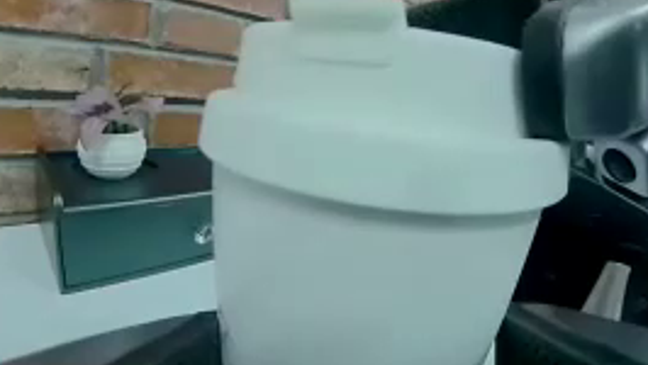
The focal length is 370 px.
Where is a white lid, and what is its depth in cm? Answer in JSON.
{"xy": [349, 105], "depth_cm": 5.4}
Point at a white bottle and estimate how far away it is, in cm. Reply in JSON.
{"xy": [383, 183], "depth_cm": 5.1}
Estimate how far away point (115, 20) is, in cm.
33.1
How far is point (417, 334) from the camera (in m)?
0.06
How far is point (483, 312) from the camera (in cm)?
6.4
